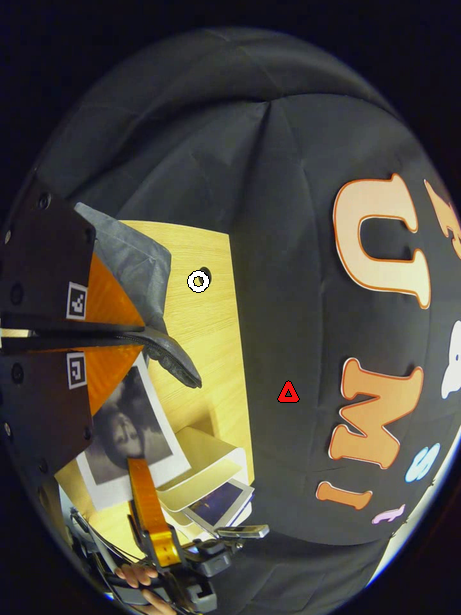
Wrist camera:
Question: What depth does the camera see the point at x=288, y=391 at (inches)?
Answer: approximately 23.5 inches

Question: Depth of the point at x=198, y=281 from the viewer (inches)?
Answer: approximately 22.6 inches

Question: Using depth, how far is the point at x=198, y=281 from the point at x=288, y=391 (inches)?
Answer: approximately 18.3 inches

